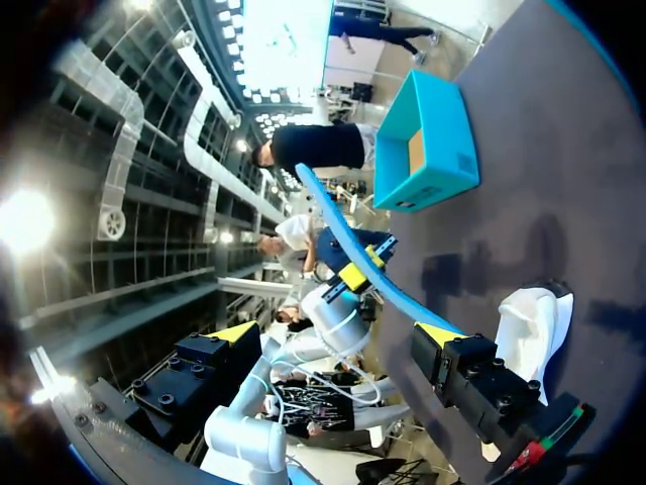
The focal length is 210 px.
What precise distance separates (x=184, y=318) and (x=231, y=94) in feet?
19.895

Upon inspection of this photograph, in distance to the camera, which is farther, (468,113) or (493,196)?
(468,113)

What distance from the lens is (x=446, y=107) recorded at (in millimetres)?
360

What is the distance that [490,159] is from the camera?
1.057 feet

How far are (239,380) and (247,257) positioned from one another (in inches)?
289.48

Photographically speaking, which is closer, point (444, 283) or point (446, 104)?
point (446, 104)

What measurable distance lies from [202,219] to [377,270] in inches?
226.74

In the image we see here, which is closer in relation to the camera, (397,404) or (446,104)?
(446,104)

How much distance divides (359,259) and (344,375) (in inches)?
144.50

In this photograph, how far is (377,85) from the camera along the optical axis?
12.846 ft

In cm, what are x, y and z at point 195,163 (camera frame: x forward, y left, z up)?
(362.4, 310.4, 186.5)

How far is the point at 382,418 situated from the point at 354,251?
176.3 centimetres

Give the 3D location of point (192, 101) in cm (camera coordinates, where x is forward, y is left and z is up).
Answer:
(290.2, 308.2, 312.2)

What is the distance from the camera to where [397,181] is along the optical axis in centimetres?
71.6

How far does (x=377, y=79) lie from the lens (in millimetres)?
3858

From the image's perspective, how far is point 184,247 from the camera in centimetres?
419.7

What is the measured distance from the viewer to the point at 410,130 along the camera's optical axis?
0.644m

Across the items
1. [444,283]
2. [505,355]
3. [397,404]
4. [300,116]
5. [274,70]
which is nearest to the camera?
[505,355]

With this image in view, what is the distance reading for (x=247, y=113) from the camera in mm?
5415

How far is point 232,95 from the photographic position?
4.342 meters

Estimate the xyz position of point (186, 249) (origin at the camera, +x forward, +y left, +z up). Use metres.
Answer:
(4.274, 3.707, -0.014)

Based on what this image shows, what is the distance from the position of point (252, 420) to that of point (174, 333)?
16.362 ft

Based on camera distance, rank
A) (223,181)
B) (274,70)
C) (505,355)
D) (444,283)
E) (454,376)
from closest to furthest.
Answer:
(454,376), (505,355), (444,283), (274,70), (223,181)
